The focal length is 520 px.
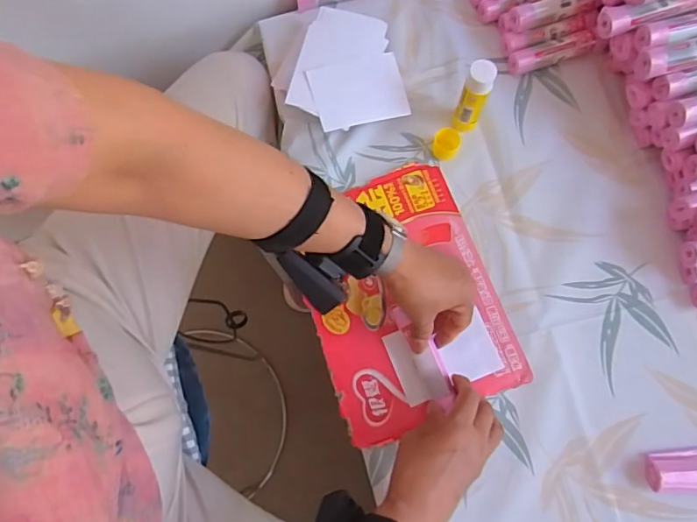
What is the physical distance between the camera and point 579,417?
54.7 centimetres

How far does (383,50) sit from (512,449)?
0.473 metres

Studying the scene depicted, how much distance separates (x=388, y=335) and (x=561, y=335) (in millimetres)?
189

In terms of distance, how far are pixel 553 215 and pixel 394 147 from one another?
0.202 m

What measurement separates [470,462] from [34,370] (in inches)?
13.86

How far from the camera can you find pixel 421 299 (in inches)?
18.16

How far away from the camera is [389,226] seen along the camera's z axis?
43.1 centimetres

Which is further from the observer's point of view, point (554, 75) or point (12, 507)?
point (554, 75)

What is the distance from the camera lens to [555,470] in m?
0.535

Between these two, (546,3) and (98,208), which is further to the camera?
(546,3)

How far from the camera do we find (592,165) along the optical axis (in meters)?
0.615

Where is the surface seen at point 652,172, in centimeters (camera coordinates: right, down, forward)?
(35.8, -10.4, 61.2)

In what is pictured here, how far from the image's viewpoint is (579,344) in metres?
0.567

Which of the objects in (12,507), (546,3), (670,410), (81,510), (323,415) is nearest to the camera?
(12,507)

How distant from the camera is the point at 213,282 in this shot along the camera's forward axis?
101.4 cm

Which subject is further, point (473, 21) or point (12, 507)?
point (473, 21)

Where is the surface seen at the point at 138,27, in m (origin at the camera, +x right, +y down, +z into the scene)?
(-0.250, -0.278, 0.619)

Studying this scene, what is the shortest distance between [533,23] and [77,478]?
2.109 feet

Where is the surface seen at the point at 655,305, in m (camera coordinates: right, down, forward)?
(0.340, 0.049, 0.576)

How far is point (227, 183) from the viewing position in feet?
1.114

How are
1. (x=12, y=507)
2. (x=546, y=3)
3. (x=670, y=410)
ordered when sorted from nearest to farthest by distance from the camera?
(x=12, y=507) → (x=670, y=410) → (x=546, y=3)

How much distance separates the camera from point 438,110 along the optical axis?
0.626 meters

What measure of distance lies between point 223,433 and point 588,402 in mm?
702
